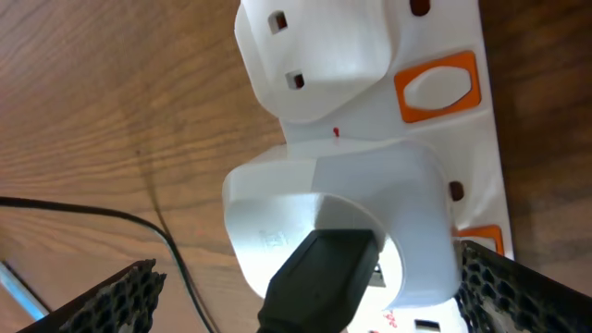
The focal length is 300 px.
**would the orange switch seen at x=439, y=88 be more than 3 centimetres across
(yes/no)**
no

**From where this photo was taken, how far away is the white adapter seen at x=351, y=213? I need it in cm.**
around 6.9 centimetres

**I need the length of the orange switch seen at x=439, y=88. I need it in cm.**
around 2.2 centimetres

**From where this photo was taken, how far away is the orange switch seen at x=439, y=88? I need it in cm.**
around 8.3 centimetres

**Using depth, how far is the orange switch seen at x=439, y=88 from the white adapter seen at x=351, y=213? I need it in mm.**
around 45 millimetres

